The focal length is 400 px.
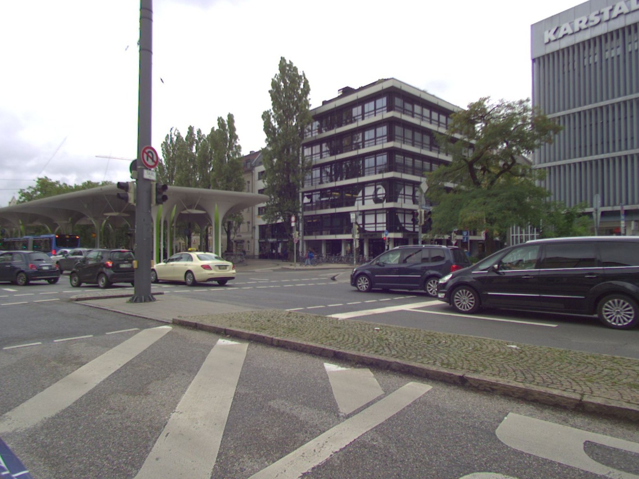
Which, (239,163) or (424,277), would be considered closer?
(424,277)

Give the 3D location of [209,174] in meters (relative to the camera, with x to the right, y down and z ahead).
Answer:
(-20.93, -11.98, 76.18)

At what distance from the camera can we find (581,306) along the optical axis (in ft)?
26.2

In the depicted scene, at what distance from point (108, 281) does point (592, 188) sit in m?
34.9

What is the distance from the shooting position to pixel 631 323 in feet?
26.7

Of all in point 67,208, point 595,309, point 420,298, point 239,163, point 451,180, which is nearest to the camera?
point 595,309

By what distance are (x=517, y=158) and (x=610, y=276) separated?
625 inches

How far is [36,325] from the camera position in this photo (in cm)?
763

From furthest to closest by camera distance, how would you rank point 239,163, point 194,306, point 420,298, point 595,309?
point 239,163
point 420,298
point 194,306
point 595,309

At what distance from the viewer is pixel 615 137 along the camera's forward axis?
104 feet

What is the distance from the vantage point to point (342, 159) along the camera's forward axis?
54.5 metres

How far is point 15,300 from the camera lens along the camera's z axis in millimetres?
11593

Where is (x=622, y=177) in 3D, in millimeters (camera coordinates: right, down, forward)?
(22877, -4590, 31183)

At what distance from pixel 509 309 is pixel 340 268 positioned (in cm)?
3117

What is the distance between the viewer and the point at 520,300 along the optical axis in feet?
28.5

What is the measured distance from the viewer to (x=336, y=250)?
2466 inches

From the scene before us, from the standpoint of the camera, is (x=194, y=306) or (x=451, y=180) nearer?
(x=194, y=306)

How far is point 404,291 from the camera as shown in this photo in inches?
586

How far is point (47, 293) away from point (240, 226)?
188ft

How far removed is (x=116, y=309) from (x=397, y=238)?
41.9 metres

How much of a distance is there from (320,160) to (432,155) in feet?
50.3

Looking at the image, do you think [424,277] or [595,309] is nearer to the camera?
[595,309]

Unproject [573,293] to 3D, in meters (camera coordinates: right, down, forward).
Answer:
(4.97, 1.03, 8.07)
